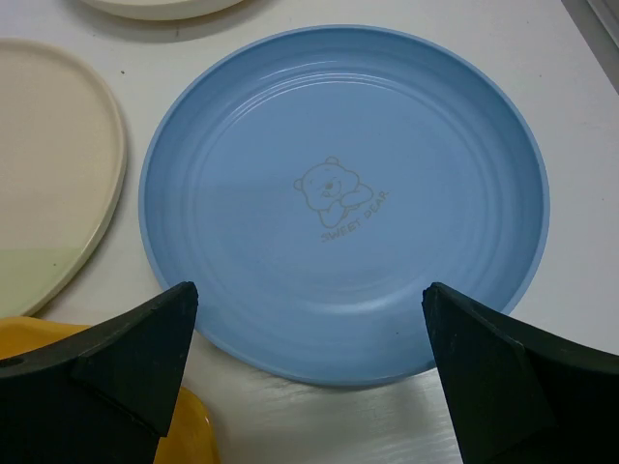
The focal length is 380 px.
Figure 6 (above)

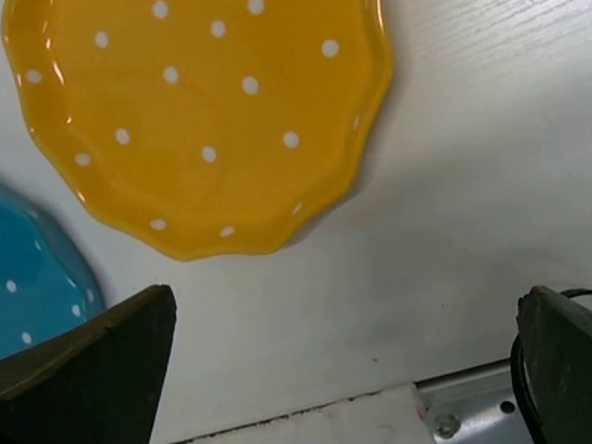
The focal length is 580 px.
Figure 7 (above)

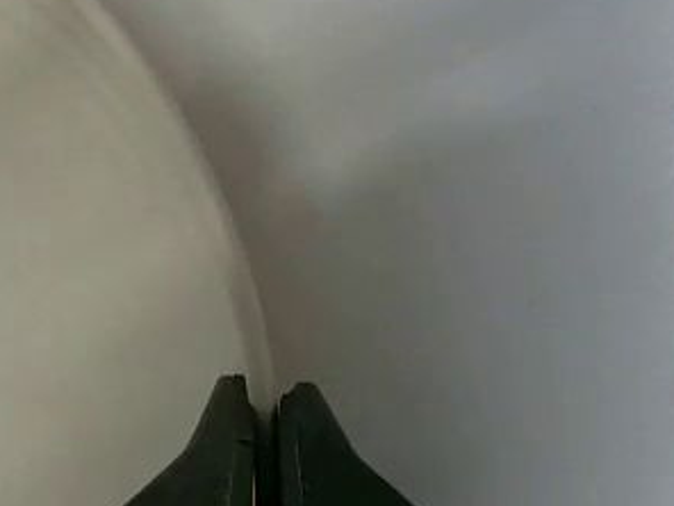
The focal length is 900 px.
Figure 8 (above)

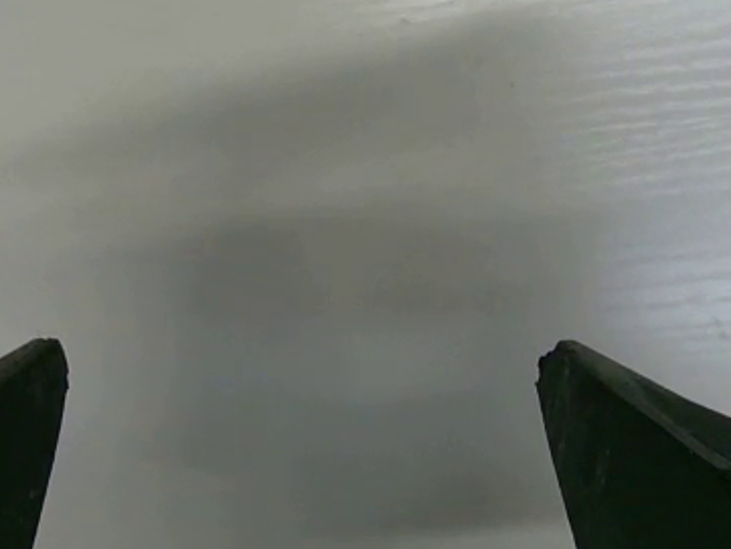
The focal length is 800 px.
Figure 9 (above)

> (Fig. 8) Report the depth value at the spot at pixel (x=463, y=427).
It's roughly 16.3 cm from the lens.
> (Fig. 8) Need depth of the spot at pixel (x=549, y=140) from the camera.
15.4 cm.
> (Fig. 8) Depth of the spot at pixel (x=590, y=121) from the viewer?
The camera is 15.2 cm from the spot at pixel (x=590, y=121).
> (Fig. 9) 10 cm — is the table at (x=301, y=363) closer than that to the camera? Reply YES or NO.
NO
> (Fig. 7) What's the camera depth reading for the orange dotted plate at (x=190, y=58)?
Looks like 27.1 cm.
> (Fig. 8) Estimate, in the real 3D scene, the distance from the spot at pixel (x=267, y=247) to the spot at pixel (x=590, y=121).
It's about 6.1 cm.
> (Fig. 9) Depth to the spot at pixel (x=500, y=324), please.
It's 20.7 cm away.
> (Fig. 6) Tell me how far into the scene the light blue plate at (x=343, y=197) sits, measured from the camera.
I'd estimate 20.6 cm.
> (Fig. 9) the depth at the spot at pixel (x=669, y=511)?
About 10.0 cm.
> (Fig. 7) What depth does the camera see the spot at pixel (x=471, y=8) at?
Estimated at 22.2 cm.
